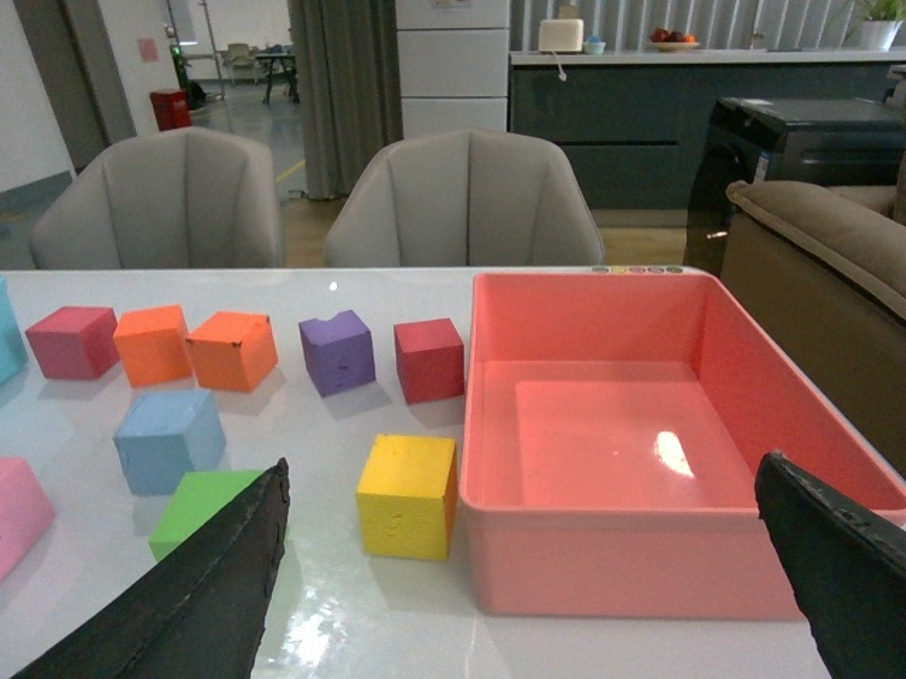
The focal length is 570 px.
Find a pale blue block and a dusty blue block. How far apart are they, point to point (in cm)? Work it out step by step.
Pale blue block: pixel (14, 357), depth ≈ 62.6 cm
Dusty blue block: pixel (167, 437), depth ≈ 43.2 cm
Gap in the image plane ≈ 27.9 cm
Depth gap = 62.6 - 43.2 = 19.4 cm
Total distance = √(gap in the image plane² + depth gap²) = √(27.9² + 19.4²) = 34.0 cm
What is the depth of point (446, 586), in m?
0.39
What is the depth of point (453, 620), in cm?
36.3
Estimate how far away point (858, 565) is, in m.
0.08
